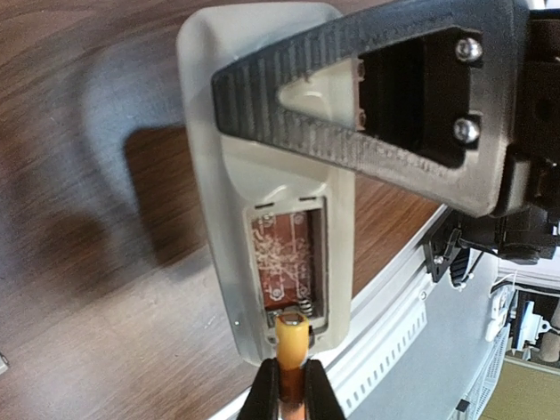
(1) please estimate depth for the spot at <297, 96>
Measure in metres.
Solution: 0.069 metres
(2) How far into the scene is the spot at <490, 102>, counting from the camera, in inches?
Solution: 2.3 inches
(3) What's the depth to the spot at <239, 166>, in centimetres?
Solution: 7.8 centimetres
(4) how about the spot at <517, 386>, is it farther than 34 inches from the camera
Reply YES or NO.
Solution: YES
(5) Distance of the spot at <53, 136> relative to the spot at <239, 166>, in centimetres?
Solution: 11.9 centimetres
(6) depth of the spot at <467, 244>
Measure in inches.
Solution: 13.4 inches
